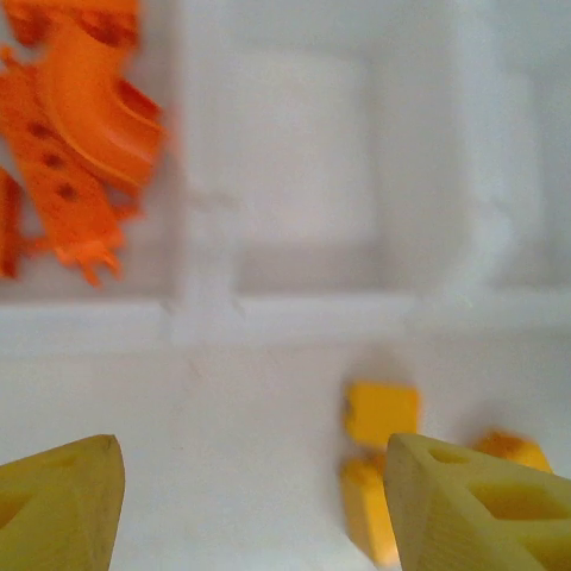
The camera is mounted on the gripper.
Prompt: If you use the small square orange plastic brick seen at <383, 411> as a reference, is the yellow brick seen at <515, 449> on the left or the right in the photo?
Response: right

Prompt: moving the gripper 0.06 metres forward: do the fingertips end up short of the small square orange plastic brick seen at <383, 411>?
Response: yes

